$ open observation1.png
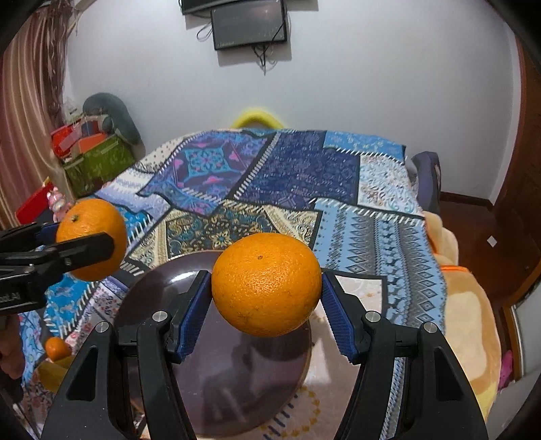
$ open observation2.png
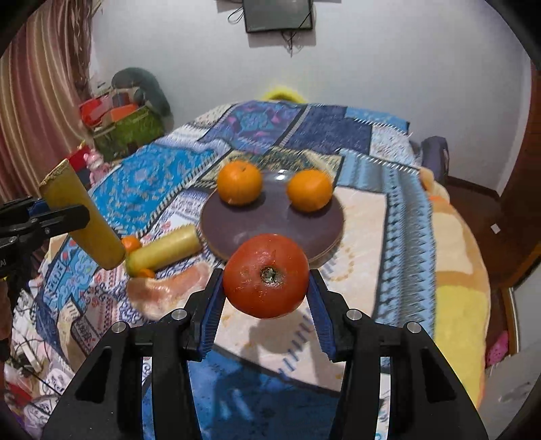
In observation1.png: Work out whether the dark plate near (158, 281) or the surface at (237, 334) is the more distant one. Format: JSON {"estimate": "dark plate near (158, 281)"}
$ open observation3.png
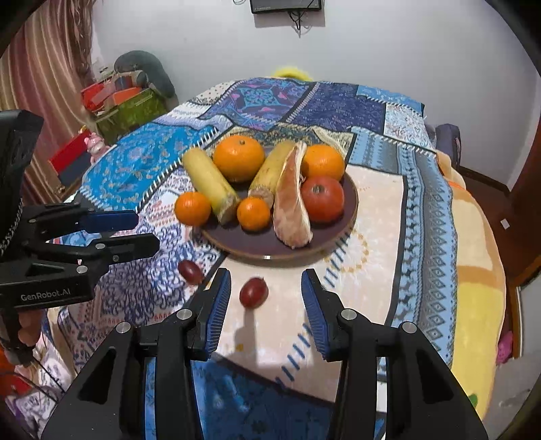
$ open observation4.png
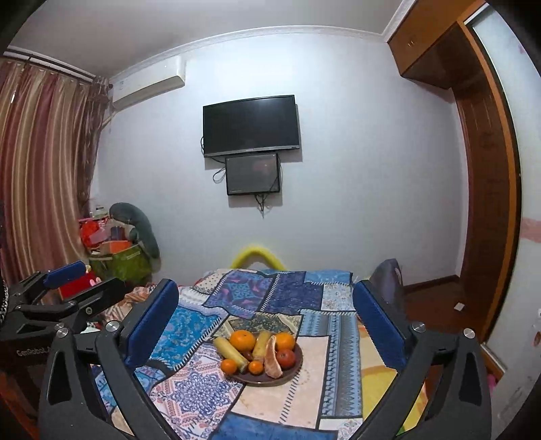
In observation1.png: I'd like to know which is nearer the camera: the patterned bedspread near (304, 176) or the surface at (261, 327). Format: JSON {"estimate": "surface at (261, 327)"}
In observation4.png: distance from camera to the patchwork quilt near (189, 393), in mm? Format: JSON {"estimate_mm": 321}
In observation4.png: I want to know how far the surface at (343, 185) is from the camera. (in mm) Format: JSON {"estimate_mm": 1486}
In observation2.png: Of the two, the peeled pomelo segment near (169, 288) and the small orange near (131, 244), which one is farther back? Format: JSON {"estimate": "small orange"}
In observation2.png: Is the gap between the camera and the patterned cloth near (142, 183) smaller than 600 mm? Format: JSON {"estimate": true}
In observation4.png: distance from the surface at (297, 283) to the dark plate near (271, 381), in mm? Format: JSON {"estimate_mm": 481}
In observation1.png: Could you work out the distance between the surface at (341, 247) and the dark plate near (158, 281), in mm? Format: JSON {"estimate_mm": 223}
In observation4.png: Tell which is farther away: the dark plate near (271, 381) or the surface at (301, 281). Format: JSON {"estimate": "surface at (301, 281)"}
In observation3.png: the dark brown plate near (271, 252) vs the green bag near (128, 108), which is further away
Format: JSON {"estimate": "green bag"}
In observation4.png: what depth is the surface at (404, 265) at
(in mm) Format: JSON {"estimate_mm": 1534}
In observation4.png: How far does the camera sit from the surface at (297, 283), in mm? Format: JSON {"estimate_mm": 808}
